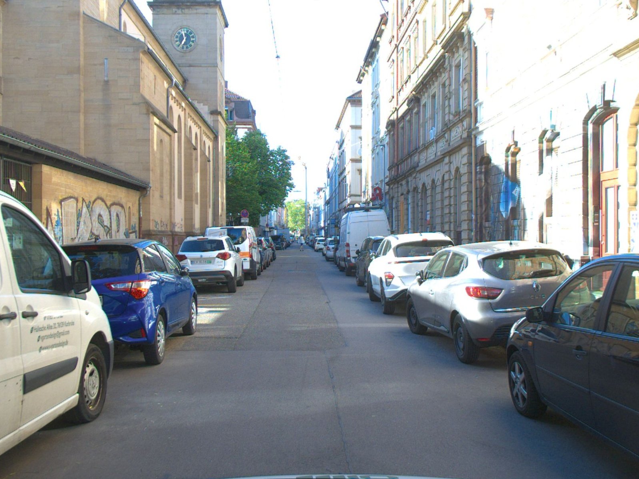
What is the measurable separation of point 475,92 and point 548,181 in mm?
6517

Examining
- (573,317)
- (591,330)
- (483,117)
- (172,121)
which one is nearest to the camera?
(591,330)

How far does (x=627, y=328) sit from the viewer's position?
4.26 metres

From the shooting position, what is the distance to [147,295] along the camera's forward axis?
7.52 metres

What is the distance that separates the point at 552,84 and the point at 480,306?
8732mm

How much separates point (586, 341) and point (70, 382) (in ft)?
12.4

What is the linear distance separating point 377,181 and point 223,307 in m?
35.2

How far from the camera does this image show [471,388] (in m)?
6.83

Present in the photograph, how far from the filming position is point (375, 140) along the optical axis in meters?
49.8

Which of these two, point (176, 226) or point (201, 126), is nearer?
point (176, 226)

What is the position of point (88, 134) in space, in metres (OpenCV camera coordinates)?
(-9.43, -4.08, 26.19)

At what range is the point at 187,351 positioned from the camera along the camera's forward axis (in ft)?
28.0

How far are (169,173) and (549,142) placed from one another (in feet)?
64.6

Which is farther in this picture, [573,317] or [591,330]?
[573,317]

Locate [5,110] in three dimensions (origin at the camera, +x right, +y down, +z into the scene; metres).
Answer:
(-12.59, -4.94, 25.69)

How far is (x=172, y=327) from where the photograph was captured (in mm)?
8733

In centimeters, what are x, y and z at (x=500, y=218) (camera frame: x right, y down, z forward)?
(538, -59, 1920)

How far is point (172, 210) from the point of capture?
30.9 metres

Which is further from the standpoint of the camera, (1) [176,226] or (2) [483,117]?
(1) [176,226]

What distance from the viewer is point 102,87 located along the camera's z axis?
26.2 metres

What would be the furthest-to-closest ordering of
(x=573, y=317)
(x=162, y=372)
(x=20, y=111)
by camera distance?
(x=20, y=111) > (x=162, y=372) > (x=573, y=317)

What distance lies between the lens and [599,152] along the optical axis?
13.4m

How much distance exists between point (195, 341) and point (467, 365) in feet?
12.8
